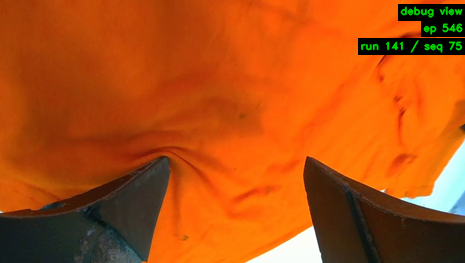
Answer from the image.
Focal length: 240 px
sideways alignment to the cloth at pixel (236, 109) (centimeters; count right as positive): 0.1
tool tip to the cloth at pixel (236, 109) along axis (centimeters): 3.0
